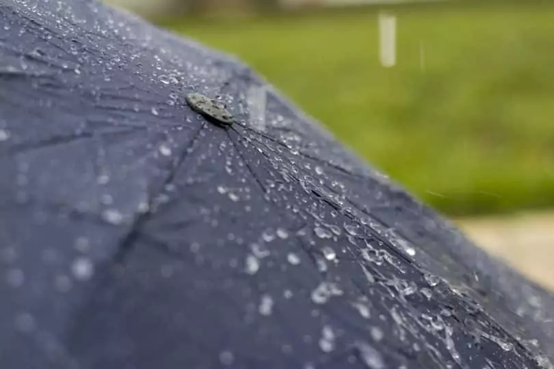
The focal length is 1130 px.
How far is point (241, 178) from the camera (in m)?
0.540
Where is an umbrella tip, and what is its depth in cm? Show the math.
Location: (210, 108)
Opposite edges: (187, 95), (232, 122)
Apparent span = √((232 - 187)² + (122 - 95)²) = 52 px
Physical span ≈ 2.7 cm
Distance = focal length · physical span / apparent span = 1130 · 2.7 / 52 = 58.7 cm
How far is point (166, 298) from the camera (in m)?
0.474
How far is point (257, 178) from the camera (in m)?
0.549
